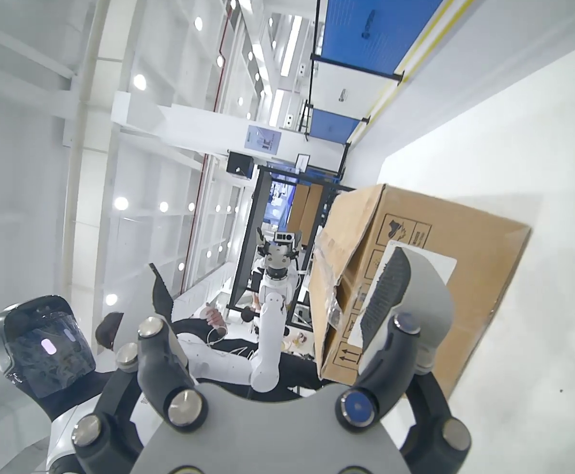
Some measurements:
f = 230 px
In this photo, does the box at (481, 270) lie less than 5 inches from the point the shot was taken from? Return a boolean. False
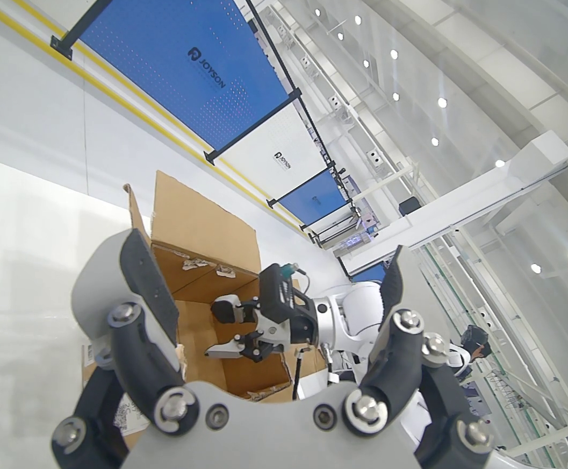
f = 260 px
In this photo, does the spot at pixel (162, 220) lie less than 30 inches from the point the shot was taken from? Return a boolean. True
